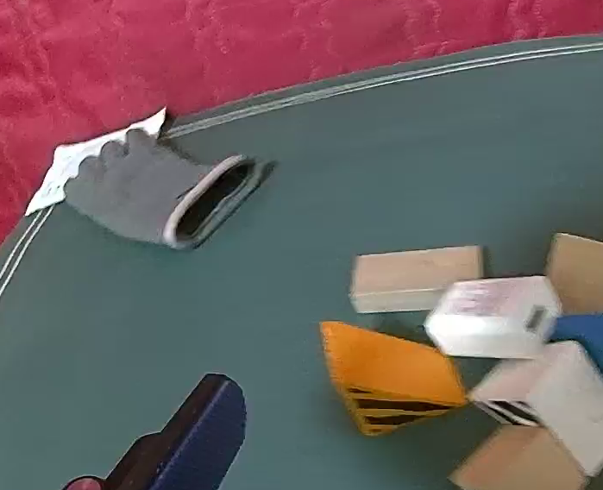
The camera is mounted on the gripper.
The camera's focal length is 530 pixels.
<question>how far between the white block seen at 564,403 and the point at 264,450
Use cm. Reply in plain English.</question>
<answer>Estimated: 12.1 centimeters.</answer>
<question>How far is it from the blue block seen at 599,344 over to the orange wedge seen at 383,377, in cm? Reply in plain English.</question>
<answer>approx 7.8 centimeters</answer>
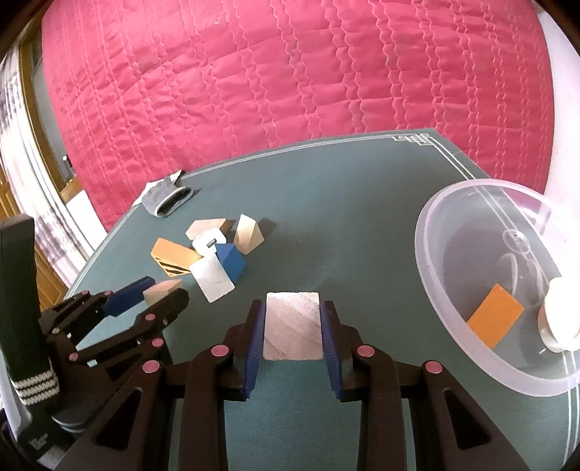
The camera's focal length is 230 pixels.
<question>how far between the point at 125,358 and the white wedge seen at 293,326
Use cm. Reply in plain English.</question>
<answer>Estimated: 9.4 centimeters.</answer>
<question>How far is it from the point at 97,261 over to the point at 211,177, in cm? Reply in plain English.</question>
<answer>approx 31.4 centimeters</answer>
